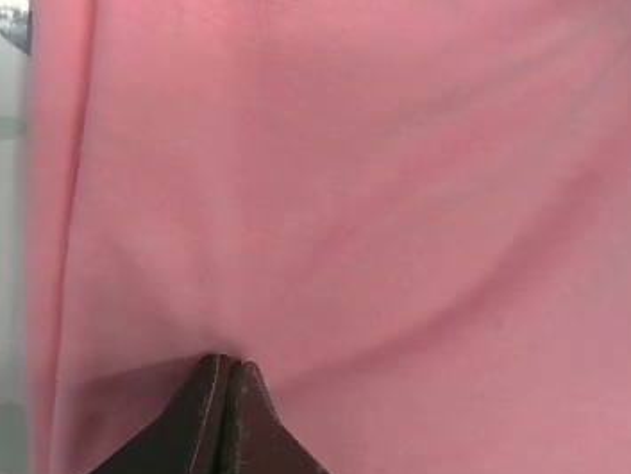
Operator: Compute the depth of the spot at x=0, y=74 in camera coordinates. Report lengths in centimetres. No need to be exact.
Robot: 12 cm
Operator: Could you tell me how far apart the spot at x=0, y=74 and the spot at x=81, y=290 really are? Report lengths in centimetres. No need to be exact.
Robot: 4 cm
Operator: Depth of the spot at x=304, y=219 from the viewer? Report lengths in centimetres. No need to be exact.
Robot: 15 cm
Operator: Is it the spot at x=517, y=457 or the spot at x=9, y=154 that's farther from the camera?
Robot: the spot at x=517, y=457
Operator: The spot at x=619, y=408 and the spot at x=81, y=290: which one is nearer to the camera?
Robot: the spot at x=81, y=290
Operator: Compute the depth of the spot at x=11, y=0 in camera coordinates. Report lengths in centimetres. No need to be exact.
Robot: 12 cm
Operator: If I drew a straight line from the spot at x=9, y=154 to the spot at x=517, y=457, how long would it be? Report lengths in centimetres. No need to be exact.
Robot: 15 cm
